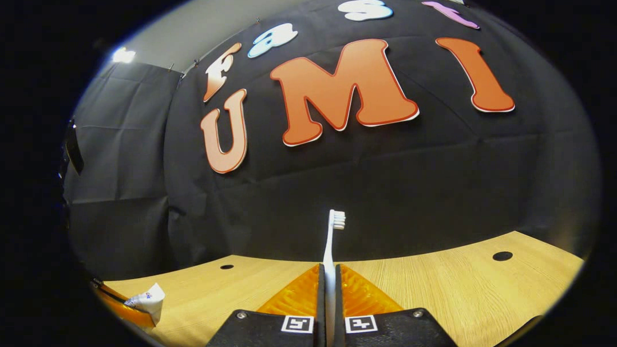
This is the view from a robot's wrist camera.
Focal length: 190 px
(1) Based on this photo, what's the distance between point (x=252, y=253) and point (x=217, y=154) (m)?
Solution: roughly 0.466 meters
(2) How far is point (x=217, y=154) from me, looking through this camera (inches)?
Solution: roughly 26.4 inches
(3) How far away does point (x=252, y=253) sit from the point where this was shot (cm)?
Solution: roughly 63.9 centimeters
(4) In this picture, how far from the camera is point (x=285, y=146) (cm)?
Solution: roughly 52.0 centimeters
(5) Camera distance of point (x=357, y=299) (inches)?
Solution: roughly 3.2 inches
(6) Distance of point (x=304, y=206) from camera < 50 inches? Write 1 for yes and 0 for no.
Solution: 1
